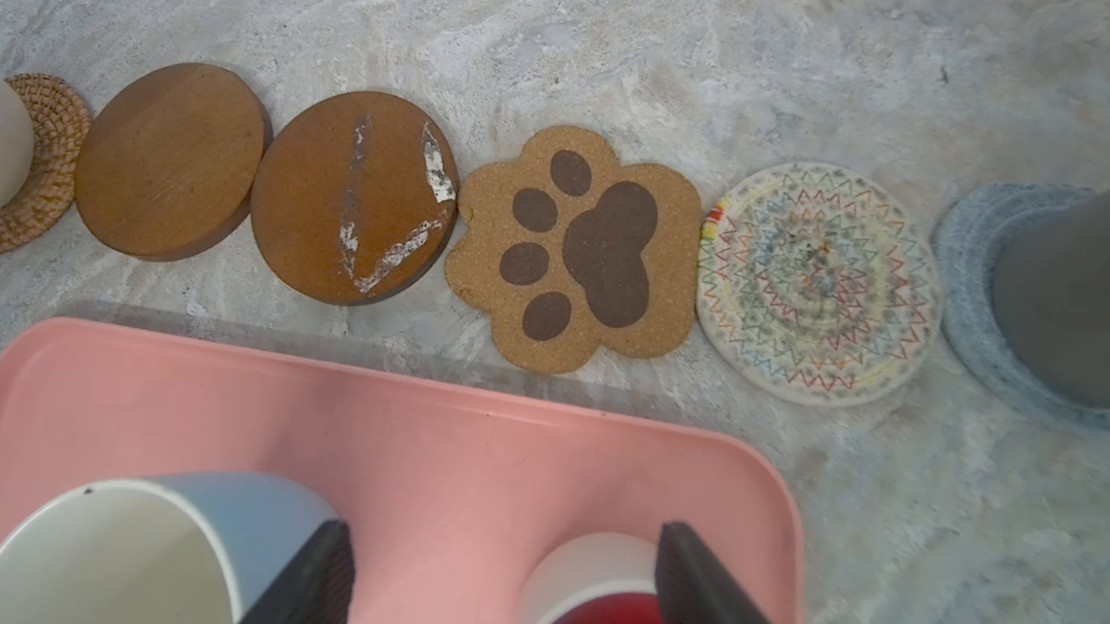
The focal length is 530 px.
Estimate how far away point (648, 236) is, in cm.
26.2
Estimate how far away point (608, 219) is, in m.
0.267
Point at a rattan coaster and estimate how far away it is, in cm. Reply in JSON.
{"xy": [55, 106], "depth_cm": 31.5}
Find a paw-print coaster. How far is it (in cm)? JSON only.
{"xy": [571, 259], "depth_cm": 26.3}
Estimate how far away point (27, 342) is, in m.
0.270
